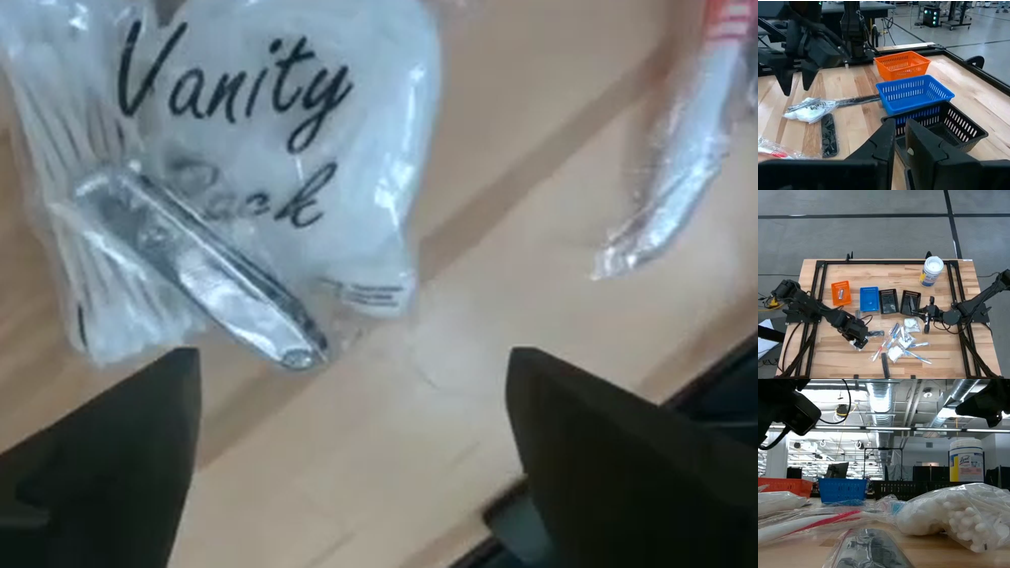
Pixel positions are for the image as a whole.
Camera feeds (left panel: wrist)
Input: Work out how far the silvery clipper at (200, 266) is from the camera's viewpoint.
Output: 0.145 metres
Input: I'd like to know the distance between the silvery clipper at (200, 266) and the spot at pixel (648, 82).
Output: 0.132 metres
Input: So how far is the spot at pixel (697, 92) from the spot at pixel (109, 419)?
Output: 0.179 metres
Input: Need depth of the spot at pixel (163, 47) from the camera.
Output: 0.112 metres
Input: The spot at pixel (648, 82) or the spot at pixel (271, 301): which one is nearer the camera?
Output: the spot at pixel (271, 301)
Input: By how much does the camera's distance to the spot at pixel (697, 92) exceed its distance to the spot at pixel (694, 475)?
Output: 0.120 metres
